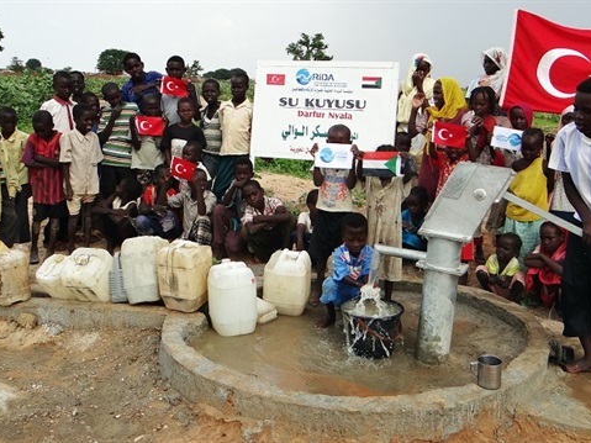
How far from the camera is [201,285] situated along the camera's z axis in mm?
4295

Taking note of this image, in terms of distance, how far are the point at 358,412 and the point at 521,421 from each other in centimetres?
97

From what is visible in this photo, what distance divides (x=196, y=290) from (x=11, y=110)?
3.14m

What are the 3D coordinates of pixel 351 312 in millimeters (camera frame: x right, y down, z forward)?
(357, 586, 3746)

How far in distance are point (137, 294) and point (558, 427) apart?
9.78 feet

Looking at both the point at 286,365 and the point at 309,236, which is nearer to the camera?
the point at 286,365

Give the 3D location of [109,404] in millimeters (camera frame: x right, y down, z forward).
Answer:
(-1125, 1104, 3564)

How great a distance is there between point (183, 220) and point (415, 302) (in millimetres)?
2563

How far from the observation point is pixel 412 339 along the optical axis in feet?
13.7

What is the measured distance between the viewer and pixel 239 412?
3176 mm

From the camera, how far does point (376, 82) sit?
20.0 feet

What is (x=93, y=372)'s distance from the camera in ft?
13.0

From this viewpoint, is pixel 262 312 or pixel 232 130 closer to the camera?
pixel 262 312

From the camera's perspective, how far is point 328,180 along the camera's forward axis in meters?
4.73

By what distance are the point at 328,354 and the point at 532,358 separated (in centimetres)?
128

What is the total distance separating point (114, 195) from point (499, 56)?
447 cm

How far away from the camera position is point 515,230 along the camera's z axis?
5.53 metres

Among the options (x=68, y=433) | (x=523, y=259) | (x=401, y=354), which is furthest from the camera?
(x=523, y=259)

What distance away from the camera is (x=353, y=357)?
12.6ft

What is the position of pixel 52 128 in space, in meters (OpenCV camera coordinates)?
(-2.43, -0.93, 5.92)

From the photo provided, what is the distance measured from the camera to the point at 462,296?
4761 millimetres

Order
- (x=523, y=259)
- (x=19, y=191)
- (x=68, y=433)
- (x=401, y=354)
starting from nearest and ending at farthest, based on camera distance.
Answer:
(x=68, y=433) → (x=401, y=354) → (x=523, y=259) → (x=19, y=191)
